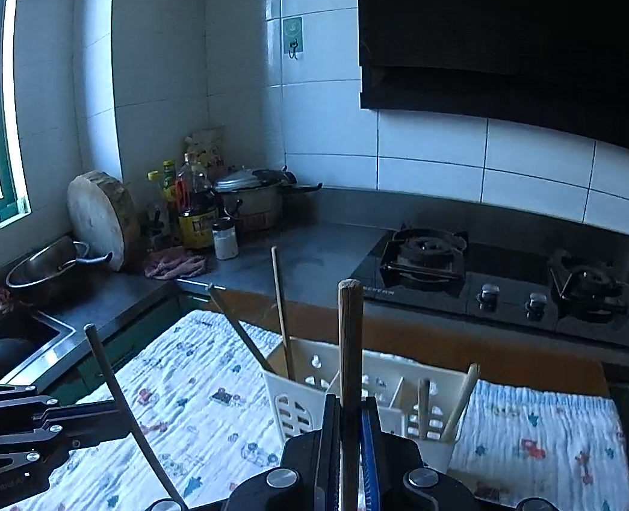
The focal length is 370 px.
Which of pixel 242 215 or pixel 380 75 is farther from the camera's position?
pixel 242 215

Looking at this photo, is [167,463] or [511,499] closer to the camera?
[511,499]

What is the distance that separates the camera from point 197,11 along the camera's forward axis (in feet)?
3.685

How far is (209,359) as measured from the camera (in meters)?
0.580

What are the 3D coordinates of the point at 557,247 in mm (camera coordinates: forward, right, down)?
(928, 708, -50)

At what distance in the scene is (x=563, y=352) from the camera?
1.784 ft

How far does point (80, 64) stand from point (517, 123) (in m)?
1.348

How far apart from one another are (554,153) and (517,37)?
0.348 metres

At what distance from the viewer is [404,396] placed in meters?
0.336

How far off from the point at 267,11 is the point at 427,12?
22.01 inches

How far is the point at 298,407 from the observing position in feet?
1.078

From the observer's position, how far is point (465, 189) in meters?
1.037

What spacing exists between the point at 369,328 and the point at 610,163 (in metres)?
0.863

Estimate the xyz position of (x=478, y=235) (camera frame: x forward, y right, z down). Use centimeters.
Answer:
(103.7, 48.7, -7.3)

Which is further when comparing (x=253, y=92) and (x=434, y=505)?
(x=253, y=92)

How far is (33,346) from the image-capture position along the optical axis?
68.2 centimetres

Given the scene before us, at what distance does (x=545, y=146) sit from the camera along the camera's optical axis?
0.878m
